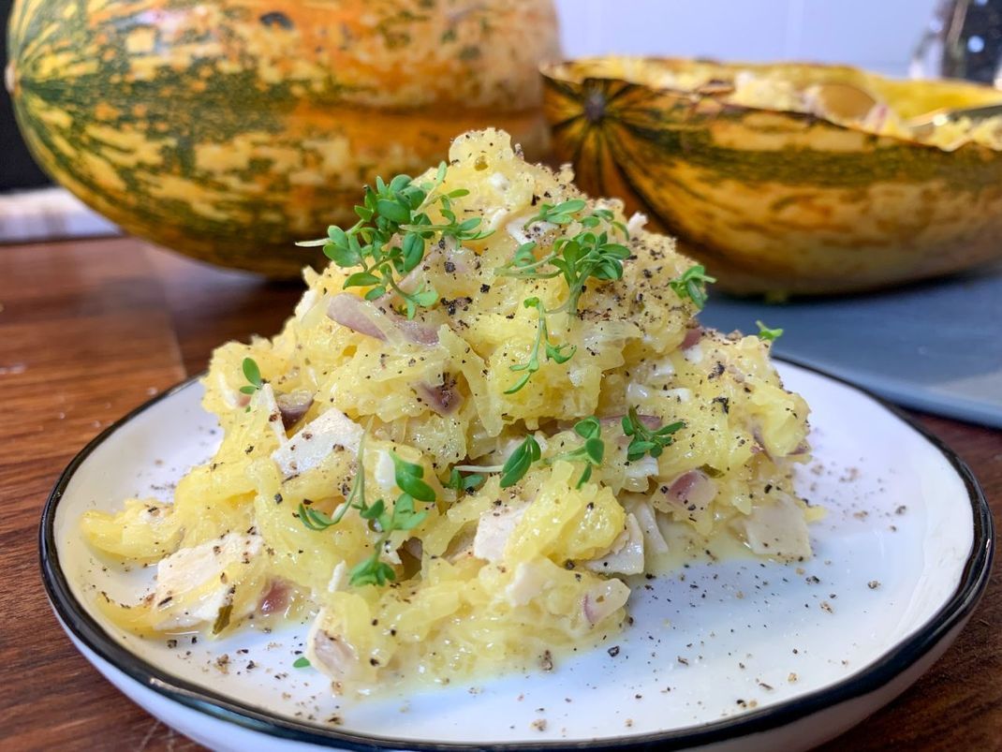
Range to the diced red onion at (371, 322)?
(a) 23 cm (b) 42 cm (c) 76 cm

a

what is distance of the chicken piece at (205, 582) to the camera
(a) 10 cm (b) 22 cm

b

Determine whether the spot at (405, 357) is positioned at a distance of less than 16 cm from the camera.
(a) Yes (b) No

b

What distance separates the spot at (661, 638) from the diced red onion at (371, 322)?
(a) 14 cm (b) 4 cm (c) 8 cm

c

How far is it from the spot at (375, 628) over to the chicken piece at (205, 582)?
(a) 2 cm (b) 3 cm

b

